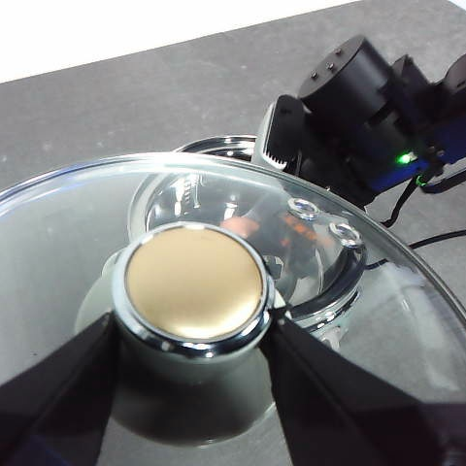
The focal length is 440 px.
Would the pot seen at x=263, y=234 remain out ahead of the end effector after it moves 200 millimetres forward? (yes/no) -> no
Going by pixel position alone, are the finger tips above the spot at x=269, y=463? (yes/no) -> Yes.
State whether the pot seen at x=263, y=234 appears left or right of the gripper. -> From what I can see, right.
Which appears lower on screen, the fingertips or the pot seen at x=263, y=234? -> The fingertips are lower in the photo.
